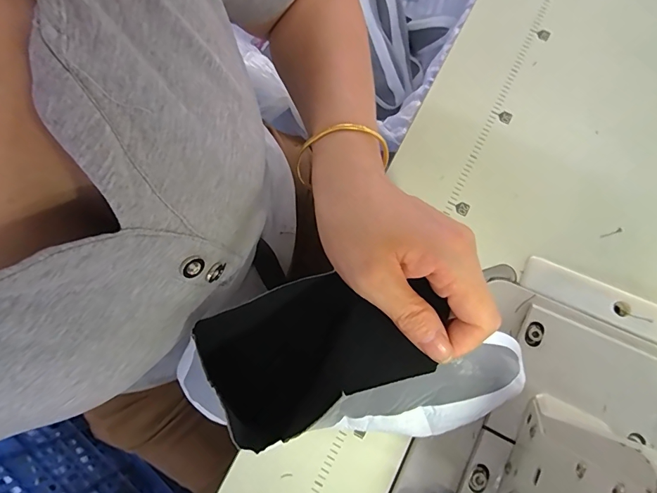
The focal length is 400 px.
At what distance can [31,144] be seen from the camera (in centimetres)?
15.8

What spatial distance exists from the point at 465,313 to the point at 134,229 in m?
0.160

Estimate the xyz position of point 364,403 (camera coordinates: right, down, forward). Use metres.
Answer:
(0.025, 0.108, 0.275)

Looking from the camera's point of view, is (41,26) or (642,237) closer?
(41,26)

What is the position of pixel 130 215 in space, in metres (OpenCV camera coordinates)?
(-0.084, -0.013, 0.168)

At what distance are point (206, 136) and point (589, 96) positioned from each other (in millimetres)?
365

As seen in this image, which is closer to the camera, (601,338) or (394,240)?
(394,240)

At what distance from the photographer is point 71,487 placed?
580 mm

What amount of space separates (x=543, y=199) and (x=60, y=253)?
0.354 metres

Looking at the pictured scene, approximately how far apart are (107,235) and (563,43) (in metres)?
0.438

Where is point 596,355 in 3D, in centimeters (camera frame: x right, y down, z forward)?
(20.1, 8.1, 29.7)

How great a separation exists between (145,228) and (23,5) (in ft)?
0.293

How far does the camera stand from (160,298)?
0.670 feet

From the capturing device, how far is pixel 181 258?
0.646ft

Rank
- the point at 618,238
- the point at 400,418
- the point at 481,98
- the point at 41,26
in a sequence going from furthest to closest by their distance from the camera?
the point at 481,98, the point at 618,238, the point at 400,418, the point at 41,26

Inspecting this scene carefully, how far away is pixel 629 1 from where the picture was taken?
1.294 ft

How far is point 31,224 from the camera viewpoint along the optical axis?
16.9 centimetres

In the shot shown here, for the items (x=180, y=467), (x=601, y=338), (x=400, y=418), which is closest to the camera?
(x=400, y=418)

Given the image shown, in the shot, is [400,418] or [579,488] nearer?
[579,488]

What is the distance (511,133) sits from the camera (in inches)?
14.34

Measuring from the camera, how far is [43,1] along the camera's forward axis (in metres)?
0.141

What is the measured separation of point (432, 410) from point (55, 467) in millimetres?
613

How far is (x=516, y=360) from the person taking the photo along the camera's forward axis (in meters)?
0.272
